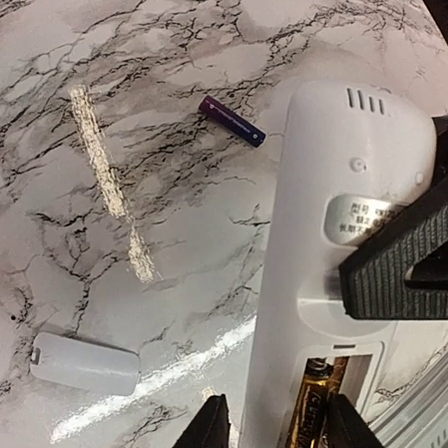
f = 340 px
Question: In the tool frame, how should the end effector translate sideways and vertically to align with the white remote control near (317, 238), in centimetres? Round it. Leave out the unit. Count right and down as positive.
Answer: (1, -5)

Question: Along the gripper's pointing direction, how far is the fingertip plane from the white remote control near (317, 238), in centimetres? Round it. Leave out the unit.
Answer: 1

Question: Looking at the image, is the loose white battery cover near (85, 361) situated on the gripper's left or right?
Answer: left

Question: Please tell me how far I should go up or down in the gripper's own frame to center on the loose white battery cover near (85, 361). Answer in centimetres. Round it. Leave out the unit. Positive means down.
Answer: 4

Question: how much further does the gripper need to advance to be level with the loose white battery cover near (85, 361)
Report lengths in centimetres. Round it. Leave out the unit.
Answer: 5

